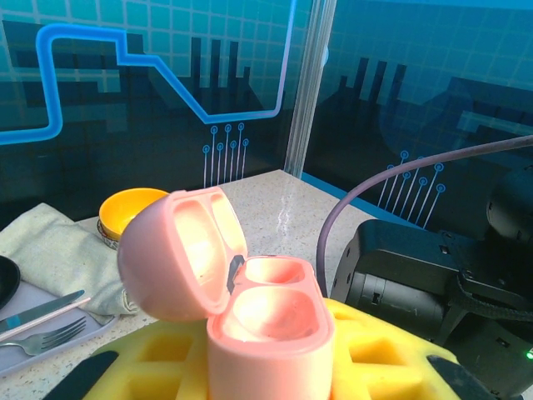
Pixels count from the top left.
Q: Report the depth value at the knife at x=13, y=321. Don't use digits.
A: thirty-four centimetres
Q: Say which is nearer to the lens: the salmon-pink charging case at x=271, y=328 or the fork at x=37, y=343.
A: the salmon-pink charging case
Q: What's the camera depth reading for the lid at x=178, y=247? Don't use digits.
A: six centimetres
